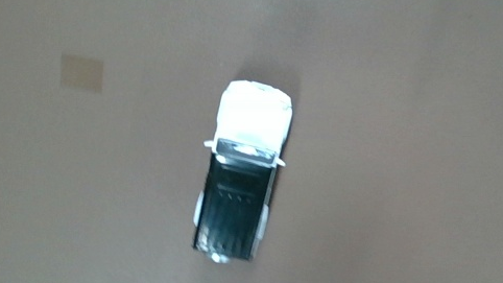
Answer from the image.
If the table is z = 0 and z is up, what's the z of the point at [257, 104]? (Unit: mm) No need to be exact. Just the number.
23
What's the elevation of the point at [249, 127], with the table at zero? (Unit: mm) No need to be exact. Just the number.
27
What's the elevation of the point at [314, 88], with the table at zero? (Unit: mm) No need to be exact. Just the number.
0
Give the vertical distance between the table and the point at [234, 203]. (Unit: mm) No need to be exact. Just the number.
38
